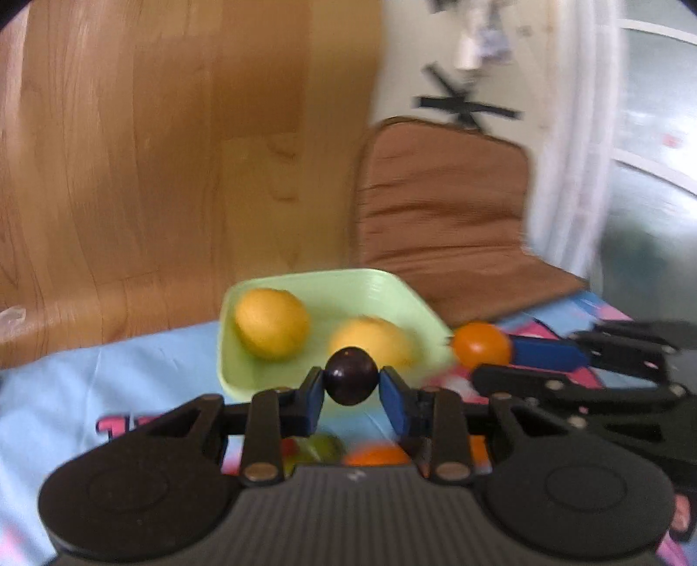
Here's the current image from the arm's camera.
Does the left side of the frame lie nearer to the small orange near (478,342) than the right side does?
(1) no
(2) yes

(1) no

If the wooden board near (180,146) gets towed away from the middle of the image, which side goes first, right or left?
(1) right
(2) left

(2) left

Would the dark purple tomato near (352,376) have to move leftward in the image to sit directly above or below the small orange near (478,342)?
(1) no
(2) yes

(1) no

